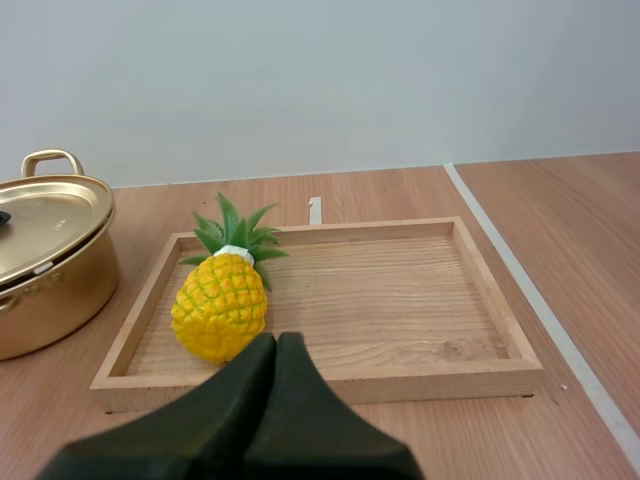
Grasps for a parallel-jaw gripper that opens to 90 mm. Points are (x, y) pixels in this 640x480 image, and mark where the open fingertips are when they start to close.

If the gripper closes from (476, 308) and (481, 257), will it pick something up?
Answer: No

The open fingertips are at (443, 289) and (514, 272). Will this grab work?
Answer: Yes

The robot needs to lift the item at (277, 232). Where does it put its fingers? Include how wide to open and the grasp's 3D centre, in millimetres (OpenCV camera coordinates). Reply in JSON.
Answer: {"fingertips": [[462, 288], [502, 285]], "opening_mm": 29, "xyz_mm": [118, 32, 284]}

